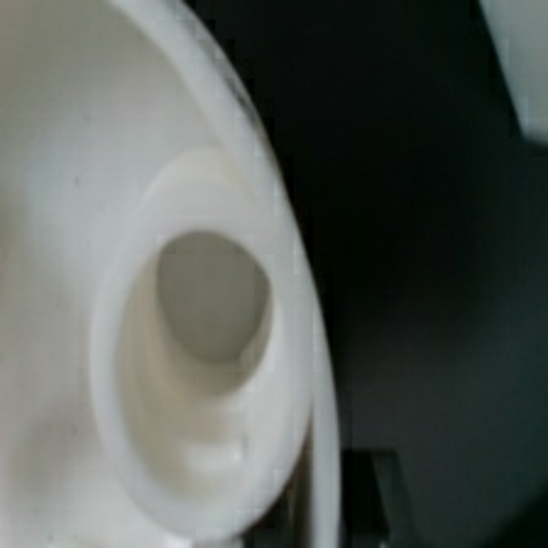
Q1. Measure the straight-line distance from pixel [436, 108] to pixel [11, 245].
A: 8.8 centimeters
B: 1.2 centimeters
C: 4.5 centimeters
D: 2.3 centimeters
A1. A

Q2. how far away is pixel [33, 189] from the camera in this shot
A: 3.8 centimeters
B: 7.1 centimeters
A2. B

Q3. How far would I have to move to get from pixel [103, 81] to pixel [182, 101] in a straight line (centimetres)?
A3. 1.4 centimeters.

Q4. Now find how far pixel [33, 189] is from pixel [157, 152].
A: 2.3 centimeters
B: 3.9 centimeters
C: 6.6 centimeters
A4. A

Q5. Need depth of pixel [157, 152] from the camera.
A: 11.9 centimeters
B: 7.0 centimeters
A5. B

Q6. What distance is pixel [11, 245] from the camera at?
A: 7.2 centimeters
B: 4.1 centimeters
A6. A

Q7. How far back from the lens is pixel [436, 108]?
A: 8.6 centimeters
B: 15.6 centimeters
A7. A

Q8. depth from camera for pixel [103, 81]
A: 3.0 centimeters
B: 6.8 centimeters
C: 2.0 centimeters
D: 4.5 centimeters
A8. B

